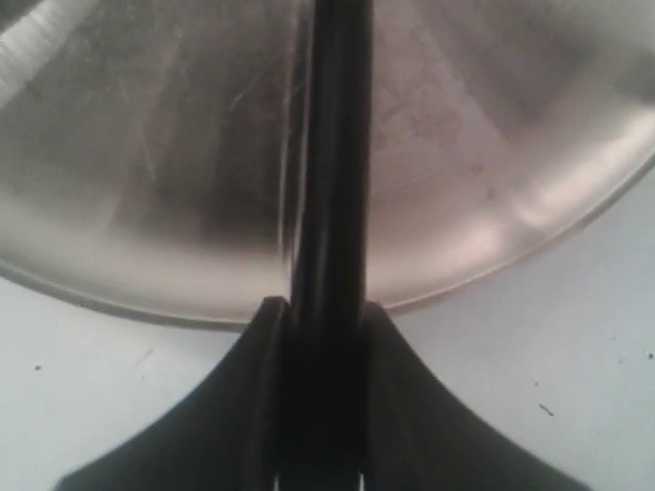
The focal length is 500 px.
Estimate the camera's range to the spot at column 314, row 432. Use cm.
10 centimeters
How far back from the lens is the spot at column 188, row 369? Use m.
0.14 meters
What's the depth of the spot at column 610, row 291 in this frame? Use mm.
156 millimeters
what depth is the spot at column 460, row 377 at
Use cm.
16 centimeters
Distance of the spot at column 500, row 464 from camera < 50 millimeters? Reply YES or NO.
NO
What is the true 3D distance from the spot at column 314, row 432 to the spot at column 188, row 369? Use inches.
2 inches
